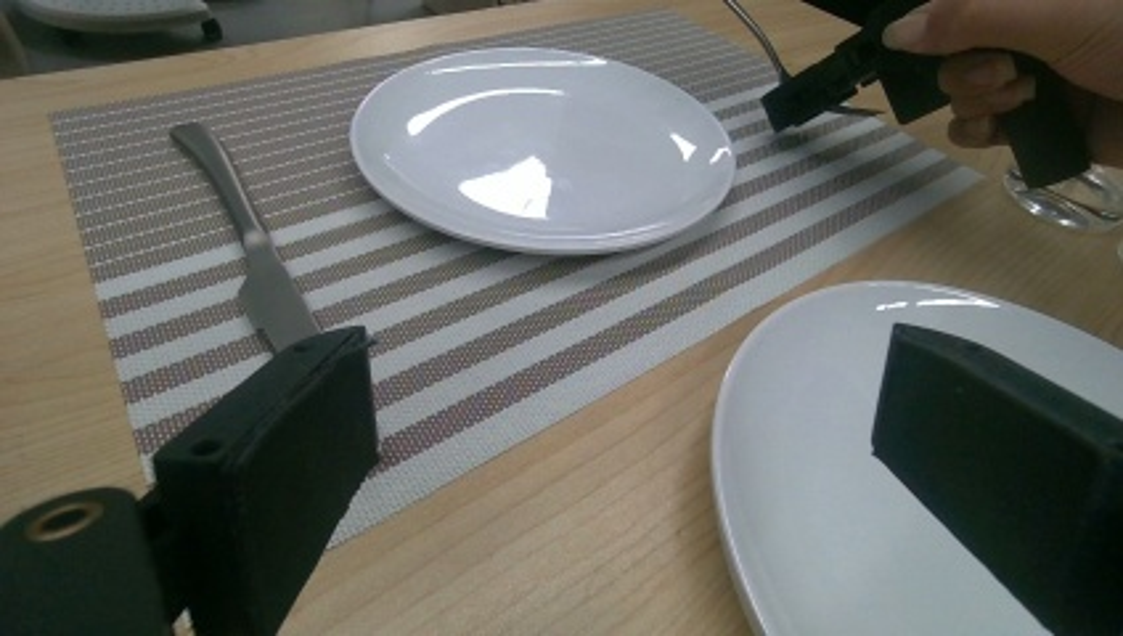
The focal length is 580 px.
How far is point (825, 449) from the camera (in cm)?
20.3
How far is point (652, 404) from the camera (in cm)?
21.3
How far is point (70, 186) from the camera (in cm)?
26.4
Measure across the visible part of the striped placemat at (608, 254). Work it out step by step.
Real size ≈ 42.5 cm
Opposite edges: (112, 341), (955, 194)
Size in the image = √((955 − 112)² + (341 − 194)²) = 856 px
